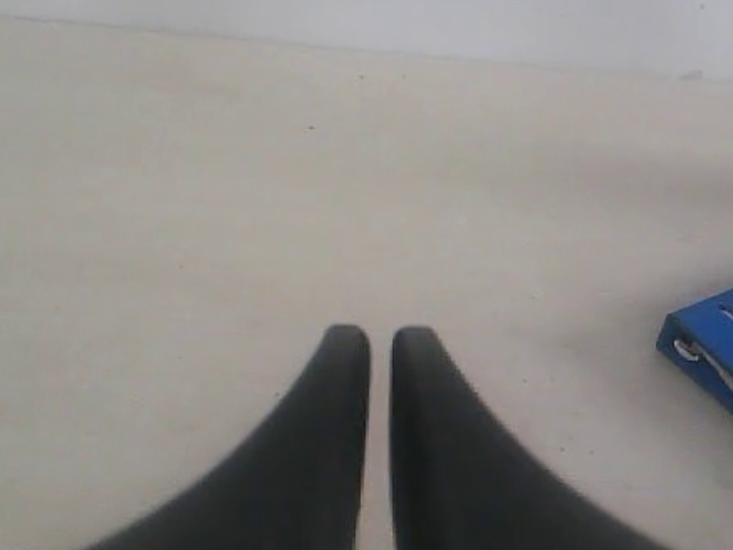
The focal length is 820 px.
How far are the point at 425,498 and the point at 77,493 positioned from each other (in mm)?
276

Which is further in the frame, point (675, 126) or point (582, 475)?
point (675, 126)

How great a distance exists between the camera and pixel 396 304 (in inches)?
16.65

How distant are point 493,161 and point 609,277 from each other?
0.126m

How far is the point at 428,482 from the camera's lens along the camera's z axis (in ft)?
0.255

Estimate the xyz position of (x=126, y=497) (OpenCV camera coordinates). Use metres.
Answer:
(-0.088, 0.081, 0.321)

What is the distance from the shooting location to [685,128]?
61.8cm

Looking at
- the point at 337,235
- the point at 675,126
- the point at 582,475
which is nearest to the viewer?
the point at 582,475

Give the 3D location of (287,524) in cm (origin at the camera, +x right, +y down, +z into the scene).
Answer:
(-0.6, 1.9, 6.8)

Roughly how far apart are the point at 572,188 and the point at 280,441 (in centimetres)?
47.3

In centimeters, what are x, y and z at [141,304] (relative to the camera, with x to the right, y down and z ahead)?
(-10.7, 1.3, 40.1)

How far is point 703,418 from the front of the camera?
387 mm

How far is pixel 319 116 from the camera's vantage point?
1.855 feet

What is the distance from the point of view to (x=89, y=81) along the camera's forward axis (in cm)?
56.8

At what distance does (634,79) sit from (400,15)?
0.691ft

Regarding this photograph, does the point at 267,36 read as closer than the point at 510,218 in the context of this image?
No

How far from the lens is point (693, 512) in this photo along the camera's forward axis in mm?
345

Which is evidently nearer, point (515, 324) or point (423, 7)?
point (515, 324)

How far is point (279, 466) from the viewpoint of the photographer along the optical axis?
8.0 centimetres

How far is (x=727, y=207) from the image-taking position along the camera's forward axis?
1.752 feet

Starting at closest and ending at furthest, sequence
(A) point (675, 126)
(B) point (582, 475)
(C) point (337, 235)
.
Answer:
(B) point (582, 475), (C) point (337, 235), (A) point (675, 126)

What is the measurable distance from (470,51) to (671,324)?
327mm

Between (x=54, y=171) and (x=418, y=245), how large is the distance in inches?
8.37
